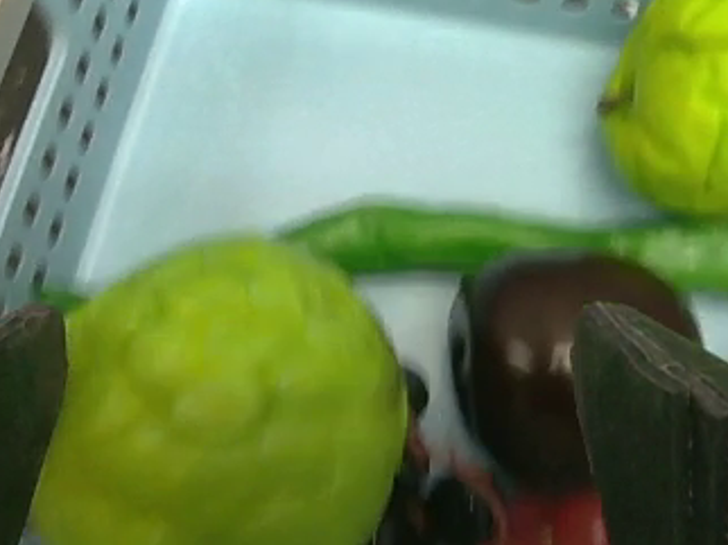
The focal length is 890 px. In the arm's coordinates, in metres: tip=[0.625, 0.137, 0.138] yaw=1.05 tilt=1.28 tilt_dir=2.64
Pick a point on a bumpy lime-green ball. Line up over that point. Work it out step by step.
Bumpy lime-green ball: at (222, 457)
Spot straight below the gripper: (324, 334)
Offset right in the picture ≈ -0.015 m
Offset up in the picture ≈ -0.021 m
Picture right, in the arm's axes = (cos(yaw), sin(yaw)) = (cos(1.05), sin(1.05)) = (0.498, 0.867)
Picture up, in the arm's axes = (-sin(yaw), cos(yaw)) = (-0.867, 0.498)
Move = offset right * picture right + offset up * picture up = -0.015 * (0.498, 0.867) + (-0.021) * (-0.867, 0.498) = (0.011, -0.023) m
Target = tip + move = (0.625, 0.137) + (0.011, -0.023) = (0.636, 0.114) m
Length of the move = sqrt(0.011^2 + (-0.023)^2) = 0.025 m
Lined up to begin with (within 0.02 m)? 0.025 >= 0.02, so no
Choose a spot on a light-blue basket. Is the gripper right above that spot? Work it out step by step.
Light-blue basket: at (313, 1)
Spot straight below the gripper: (324, 334)
Offset right in the picture ≈ -0.013 m
Offset up in the picture ≈ 0.140 m
Picture right, in the arm's axes = (cos(yaw), sin(yaw)) = (cos(1.05), sin(1.05)) = (0.498, 0.867)
Picture up, in the arm's axes = (-sin(yaw), cos(yaw)) = (-0.867, 0.498)
Move = offset right * picture right + offset up * picture up = -0.013 * (0.498, 0.867) + 0.140 * (-0.867, 0.498) = (-0.128, 0.058) m
Target = tip + move = (0.625, 0.137) + (-0.128, 0.058) = (0.497, 0.195) m
Length of the move = sqrt((-0.128)^2 + 0.058^2) = 0.141 m
Lined up (within 0.02 m)? 0.141 >= 0.02, so no
